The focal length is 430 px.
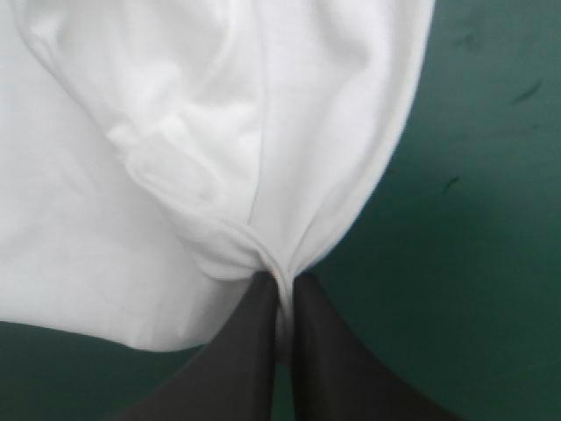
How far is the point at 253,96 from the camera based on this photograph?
0.407 ft

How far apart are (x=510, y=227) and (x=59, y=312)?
0.507 feet

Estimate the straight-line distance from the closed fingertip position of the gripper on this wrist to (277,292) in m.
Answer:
0.02

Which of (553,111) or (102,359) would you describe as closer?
(553,111)

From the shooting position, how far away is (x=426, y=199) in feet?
0.44

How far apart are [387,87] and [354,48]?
14 millimetres

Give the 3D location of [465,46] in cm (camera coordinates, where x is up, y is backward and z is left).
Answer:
(3.9, -11.7, -5.0)

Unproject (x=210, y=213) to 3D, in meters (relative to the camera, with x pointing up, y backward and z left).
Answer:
(-0.007, -0.131, 0.021)

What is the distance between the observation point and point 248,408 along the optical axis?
0.06 metres

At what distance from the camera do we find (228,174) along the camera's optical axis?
130 mm

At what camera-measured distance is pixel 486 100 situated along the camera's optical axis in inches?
4.77

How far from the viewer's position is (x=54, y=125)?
0.458ft

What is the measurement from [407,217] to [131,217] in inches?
3.54

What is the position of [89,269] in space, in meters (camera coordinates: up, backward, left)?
(-0.028, -0.153, 0.066)

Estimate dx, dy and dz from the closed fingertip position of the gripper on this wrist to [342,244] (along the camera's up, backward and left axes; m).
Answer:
(0.014, -0.020, -0.019)

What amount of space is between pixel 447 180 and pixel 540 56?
4.0 centimetres

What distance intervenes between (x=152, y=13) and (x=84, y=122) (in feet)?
0.14

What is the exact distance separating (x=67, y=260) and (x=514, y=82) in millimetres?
152

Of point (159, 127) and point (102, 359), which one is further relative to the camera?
point (102, 359)

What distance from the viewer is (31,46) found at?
0.423 feet

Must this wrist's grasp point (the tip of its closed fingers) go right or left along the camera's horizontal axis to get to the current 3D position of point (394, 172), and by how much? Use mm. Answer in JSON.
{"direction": "right", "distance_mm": 34}

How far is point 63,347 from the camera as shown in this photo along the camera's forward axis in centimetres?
16.9

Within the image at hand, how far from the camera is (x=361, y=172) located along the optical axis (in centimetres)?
12.6

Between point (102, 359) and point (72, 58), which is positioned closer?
point (72, 58)

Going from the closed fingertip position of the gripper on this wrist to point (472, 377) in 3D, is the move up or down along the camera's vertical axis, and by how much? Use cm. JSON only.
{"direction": "down", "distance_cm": 3.2}
